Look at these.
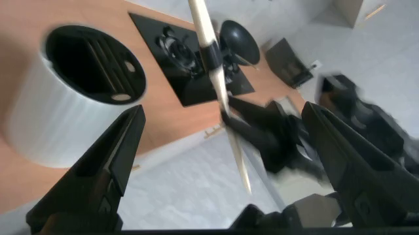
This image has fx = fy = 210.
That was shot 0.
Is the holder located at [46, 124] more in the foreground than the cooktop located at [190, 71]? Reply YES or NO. YES
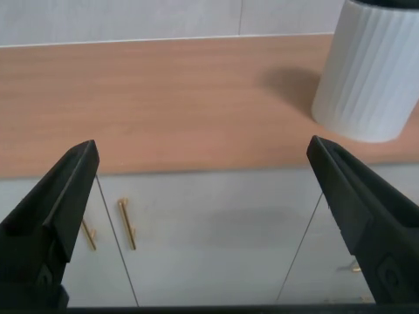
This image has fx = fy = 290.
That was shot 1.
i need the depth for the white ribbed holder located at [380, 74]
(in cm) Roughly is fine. 43 centimetres
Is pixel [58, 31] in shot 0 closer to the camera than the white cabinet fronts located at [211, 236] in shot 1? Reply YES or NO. YES
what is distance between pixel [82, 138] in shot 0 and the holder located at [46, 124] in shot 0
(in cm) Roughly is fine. 5 centimetres
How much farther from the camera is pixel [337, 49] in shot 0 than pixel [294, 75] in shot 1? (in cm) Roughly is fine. 113 centimetres
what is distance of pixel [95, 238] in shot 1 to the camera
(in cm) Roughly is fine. 58 centimetres
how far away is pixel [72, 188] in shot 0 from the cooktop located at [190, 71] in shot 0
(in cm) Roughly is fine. 86 centimetres
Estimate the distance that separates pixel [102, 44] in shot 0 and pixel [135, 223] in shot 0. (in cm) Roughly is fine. 118 centimetres
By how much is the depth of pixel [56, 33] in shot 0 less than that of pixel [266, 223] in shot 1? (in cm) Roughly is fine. 33 centimetres
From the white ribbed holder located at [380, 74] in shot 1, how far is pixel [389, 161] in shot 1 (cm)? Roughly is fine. 15 centimetres
